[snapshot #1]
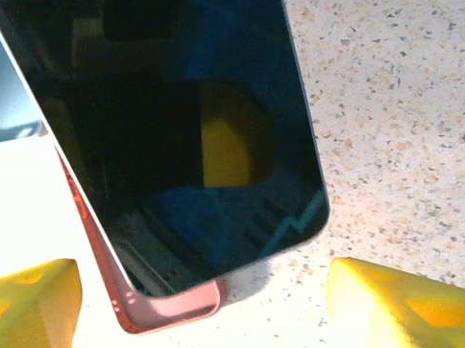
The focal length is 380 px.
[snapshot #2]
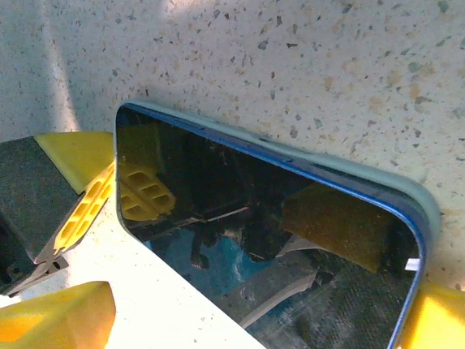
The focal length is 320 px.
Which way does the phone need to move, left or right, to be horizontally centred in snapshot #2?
left
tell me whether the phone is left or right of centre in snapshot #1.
left
